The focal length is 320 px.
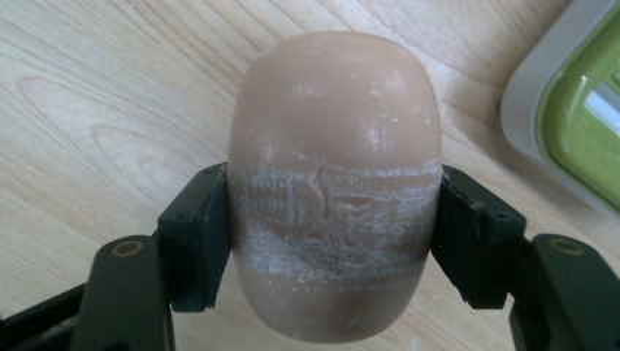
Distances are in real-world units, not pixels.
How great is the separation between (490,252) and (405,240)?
1.7cm

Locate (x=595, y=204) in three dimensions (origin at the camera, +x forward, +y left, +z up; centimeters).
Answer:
(11.8, -10.7, -1.1)

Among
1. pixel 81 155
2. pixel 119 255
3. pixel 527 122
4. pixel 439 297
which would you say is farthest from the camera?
pixel 439 297

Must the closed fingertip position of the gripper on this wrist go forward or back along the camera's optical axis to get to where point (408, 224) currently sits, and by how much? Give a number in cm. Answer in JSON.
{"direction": "back", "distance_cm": 4.0}

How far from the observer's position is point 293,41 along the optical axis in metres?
0.068

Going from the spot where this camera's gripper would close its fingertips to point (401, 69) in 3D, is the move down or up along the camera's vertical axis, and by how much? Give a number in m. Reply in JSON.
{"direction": "up", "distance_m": 0.028}

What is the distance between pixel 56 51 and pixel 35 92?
0.019 metres

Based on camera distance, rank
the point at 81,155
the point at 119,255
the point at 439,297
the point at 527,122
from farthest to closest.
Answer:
the point at 439,297 > the point at 81,155 > the point at 527,122 > the point at 119,255

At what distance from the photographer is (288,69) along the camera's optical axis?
0.213 feet

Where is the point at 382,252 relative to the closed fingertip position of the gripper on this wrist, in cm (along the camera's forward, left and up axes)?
(-4.0, -0.8, -1.1)

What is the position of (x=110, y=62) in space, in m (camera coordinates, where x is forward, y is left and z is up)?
(0.115, 0.072, 0.041)

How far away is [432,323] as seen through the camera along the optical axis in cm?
16.2

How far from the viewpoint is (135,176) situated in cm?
13.1

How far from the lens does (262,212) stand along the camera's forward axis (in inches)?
2.79

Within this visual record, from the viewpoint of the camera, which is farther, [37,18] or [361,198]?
[37,18]

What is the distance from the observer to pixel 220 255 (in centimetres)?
7.6

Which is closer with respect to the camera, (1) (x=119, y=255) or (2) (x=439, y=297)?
(1) (x=119, y=255)

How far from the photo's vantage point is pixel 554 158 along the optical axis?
0.102 meters

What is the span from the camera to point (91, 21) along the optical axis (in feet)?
0.361

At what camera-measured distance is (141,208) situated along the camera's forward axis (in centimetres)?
13.7

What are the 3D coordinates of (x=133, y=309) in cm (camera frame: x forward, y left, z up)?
(4.9, 2.7, -2.1)

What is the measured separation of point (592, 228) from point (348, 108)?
14.1 cm

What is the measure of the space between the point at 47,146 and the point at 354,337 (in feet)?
0.446

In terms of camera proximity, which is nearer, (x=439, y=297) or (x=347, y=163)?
(x=347, y=163)

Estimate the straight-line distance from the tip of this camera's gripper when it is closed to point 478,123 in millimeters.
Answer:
62

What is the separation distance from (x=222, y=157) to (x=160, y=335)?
3.48 inches

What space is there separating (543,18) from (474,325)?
0.142 m
